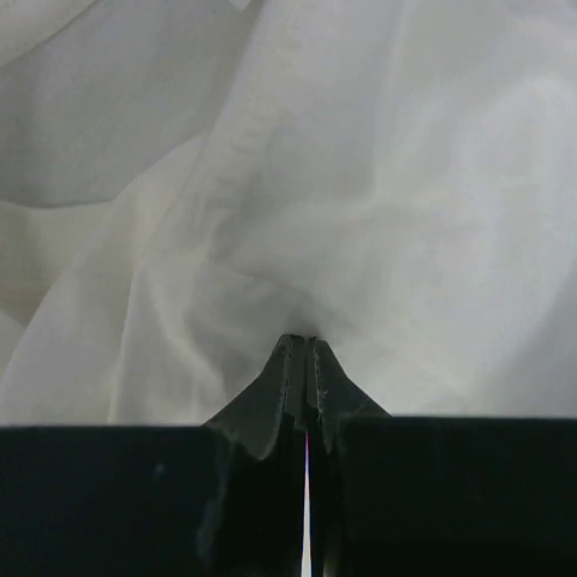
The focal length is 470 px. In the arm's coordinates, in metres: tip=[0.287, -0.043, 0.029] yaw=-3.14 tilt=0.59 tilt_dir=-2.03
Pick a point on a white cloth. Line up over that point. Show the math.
White cloth: pixel (438, 186)
Spot straight below the gripper: (304, 348)
Offset right in the image ≈ 0.042 m
Offset up in the image ≈ 0.050 m
Image right, in the arm's axes = (cos(yaw), sin(yaw)) = (cos(-3.14), sin(-3.14)) = (-1.000, -0.002)
Image up, in the arm's axes = (-sin(yaw), cos(yaw)) = (0.002, -1.000)
Move = offset right × image right + offset up × image up = 0.042 × (-1.000, -0.002) + 0.050 × (0.002, -1.000) = (-0.042, -0.050) m
New position = tip + move = (0.287, -0.043) + (-0.042, -0.050) = (0.245, -0.093) m
Length of the move = √((-0.042)² + (-0.050)²) = 0.065 m
Lined up before the move (within 0.02 m)? 0.065 ≥ 0.02, so no
